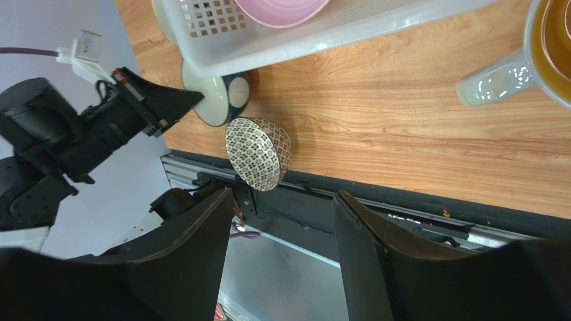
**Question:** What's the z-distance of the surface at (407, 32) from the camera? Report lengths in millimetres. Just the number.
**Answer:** 272

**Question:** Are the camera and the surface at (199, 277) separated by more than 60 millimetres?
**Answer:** yep

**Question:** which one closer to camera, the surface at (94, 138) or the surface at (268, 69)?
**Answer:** surface at (94, 138)

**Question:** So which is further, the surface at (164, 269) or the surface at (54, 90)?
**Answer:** surface at (54, 90)

